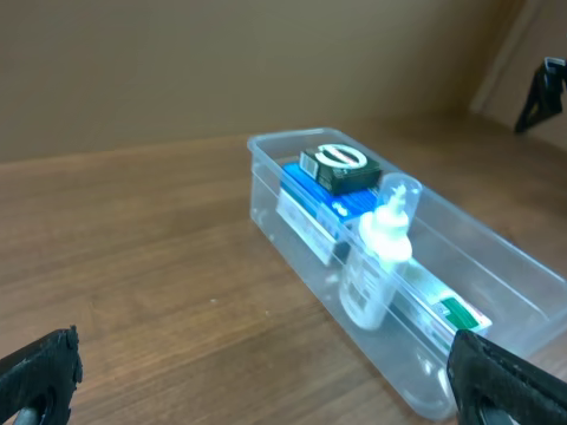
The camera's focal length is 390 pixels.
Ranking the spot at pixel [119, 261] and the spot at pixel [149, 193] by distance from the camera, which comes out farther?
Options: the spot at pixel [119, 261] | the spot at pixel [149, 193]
the spot at pixel [149, 193]

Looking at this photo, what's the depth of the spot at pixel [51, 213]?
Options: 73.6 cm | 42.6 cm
42.6 cm

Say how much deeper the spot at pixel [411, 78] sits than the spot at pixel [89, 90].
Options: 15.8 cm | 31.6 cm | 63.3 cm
31.6 cm

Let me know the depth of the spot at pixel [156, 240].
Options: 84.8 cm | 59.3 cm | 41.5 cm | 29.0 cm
41.5 cm

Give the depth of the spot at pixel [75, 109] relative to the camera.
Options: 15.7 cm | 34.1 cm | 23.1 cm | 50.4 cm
50.4 cm

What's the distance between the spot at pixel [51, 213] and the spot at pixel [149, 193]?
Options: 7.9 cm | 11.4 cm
11.4 cm

